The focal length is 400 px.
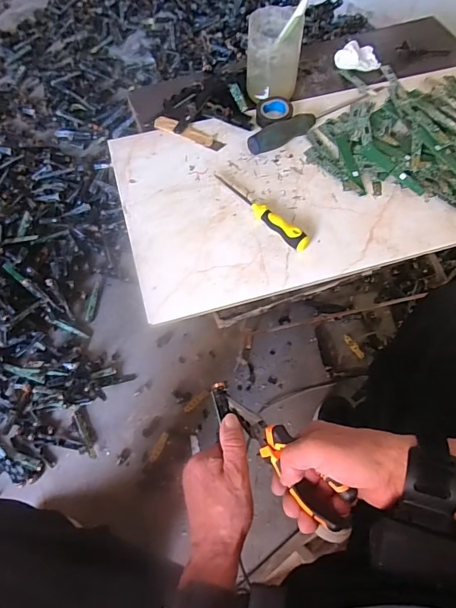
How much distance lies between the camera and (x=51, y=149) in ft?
3.537

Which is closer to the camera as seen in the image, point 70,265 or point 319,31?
point 70,265

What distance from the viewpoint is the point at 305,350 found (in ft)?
2.904

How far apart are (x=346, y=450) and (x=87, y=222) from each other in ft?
2.875

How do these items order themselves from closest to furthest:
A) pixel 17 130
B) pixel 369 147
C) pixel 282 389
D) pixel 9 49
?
pixel 369 147 < pixel 282 389 < pixel 17 130 < pixel 9 49

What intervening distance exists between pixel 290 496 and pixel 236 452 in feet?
0.197

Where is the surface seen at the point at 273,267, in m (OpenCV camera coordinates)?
(0.053, -0.042, 0.471)

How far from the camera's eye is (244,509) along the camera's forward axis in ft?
1.164

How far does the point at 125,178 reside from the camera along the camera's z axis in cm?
52.7

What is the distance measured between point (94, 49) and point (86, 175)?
487mm

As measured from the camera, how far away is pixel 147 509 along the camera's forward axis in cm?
75.6

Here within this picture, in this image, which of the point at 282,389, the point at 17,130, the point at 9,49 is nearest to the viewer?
the point at 282,389

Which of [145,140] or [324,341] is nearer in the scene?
[145,140]

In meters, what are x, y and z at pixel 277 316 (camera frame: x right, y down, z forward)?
(0.112, 0.029, 0.912)

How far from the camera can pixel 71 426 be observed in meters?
0.802

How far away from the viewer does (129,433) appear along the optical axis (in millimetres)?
809

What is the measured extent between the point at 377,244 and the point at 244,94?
0.996 ft

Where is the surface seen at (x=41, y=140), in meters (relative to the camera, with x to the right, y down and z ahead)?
(-0.506, -0.443, 1.093)

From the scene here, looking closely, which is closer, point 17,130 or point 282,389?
point 282,389

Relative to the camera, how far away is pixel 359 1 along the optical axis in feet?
3.803

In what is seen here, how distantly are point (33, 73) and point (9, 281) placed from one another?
0.742 m

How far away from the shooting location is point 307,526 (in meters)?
0.343

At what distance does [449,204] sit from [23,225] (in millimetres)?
865
